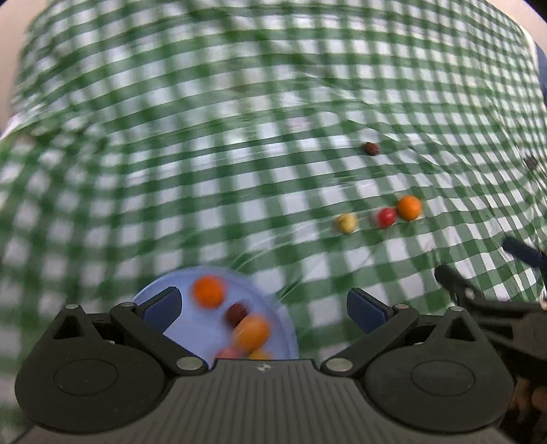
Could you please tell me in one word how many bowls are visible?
One

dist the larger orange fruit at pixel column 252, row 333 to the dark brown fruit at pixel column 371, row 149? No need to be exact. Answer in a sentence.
That's roughly 36 cm.

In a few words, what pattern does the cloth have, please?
Green and white checks

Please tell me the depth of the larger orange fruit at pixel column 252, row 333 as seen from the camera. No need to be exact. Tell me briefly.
Roughly 24 cm from the viewpoint.

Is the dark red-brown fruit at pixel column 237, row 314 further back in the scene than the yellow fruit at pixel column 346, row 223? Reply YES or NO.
NO

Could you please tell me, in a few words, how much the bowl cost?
Sorry, the photo can't tell.

